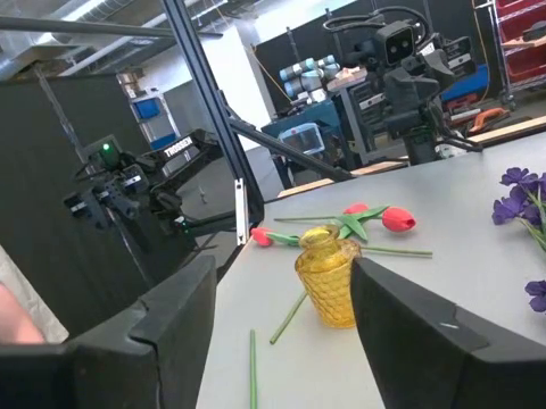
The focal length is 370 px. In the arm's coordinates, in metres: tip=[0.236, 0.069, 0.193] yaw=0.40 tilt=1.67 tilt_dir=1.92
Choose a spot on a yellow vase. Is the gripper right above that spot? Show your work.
Yellow vase: at (329, 273)
Where the gripper would land: below the picture
Offset right in the picture ≈ 0.017 m
Offset up in the picture ≈ 0.236 m
Picture right, in the arm's axes = (cos(yaw), sin(yaw)) = (cos(0.40), sin(0.40)) = (0.921, 0.389)
Picture up, in the arm's axes = (-sin(yaw), cos(yaw)) = (-0.389, 0.921)
Move = offset right × picture right + offset up × picture up = 0.017 × (0.921, 0.389) + 0.236 × (-0.389, 0.921) = (-0.076, 0.224) m
New position = tip + move = (0.236, 0.069) + (-0.076, 0.224) = (0.160, 0.293) m
Distance to move = √((-0.076)² + 0.224²) = 0.237 m
Lined up (within 0.02 m)? 0.237 ≥ 0.02, so no
